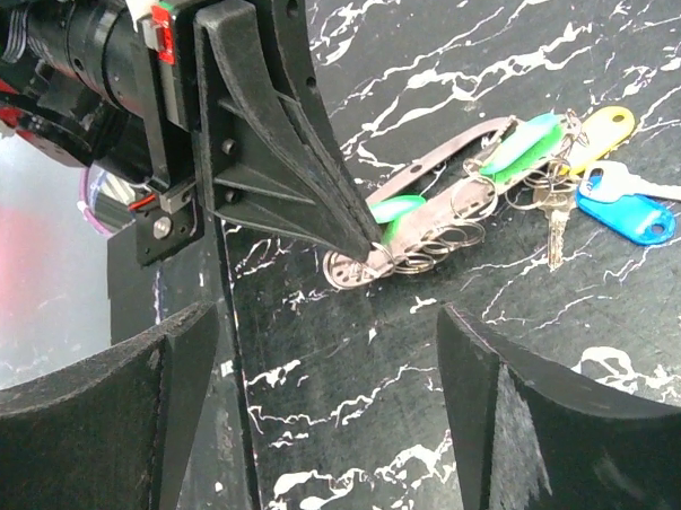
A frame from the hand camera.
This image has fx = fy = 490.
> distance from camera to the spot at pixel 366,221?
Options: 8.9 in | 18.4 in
8.9 in
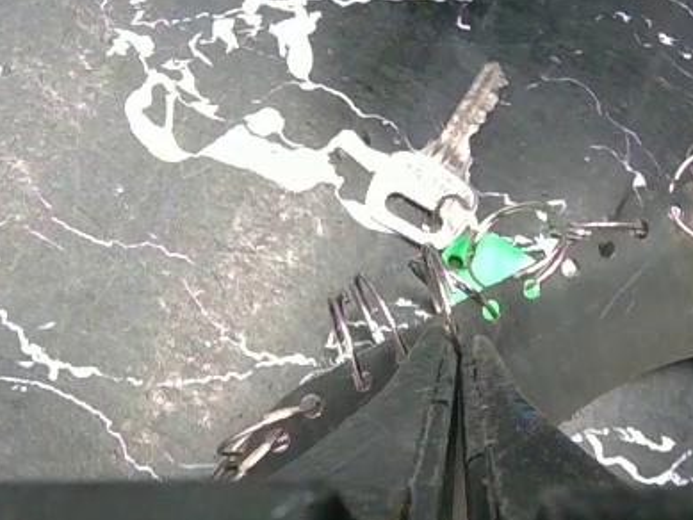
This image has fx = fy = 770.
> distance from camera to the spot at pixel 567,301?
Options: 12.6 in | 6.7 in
6.7 in
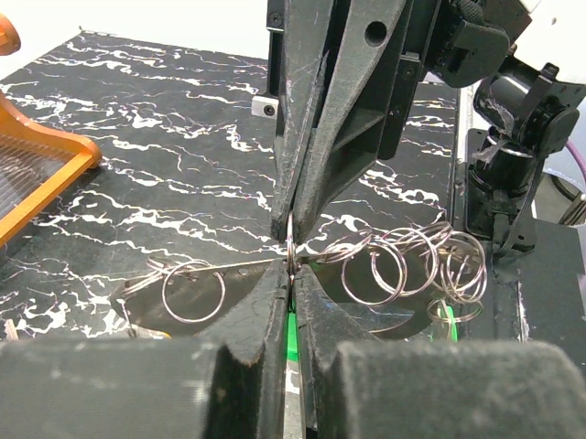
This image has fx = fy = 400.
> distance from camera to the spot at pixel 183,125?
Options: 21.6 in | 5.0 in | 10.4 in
21.6 in
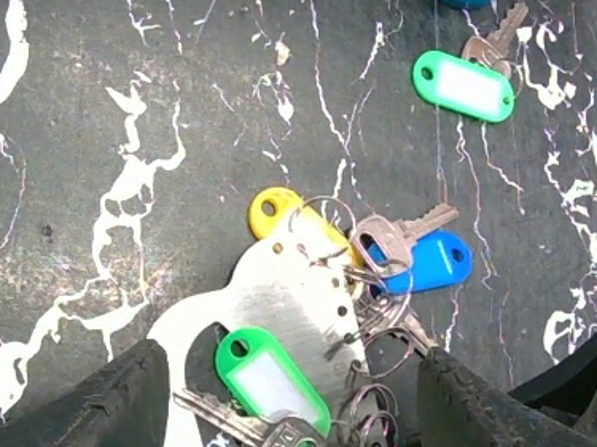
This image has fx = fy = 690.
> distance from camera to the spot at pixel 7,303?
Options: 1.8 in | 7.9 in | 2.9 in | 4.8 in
7.9 in
